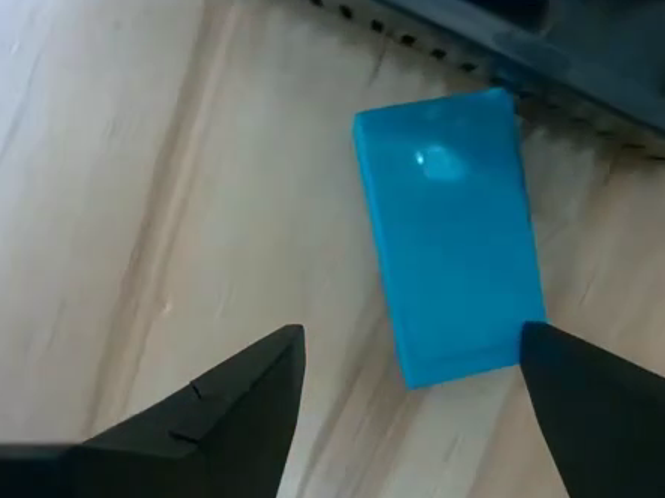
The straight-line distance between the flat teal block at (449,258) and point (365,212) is 1.0 inches.
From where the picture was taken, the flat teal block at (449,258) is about 4.0 inches away.
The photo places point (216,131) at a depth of 4.6 inches.
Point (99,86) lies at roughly 4.5 inches from the camera.
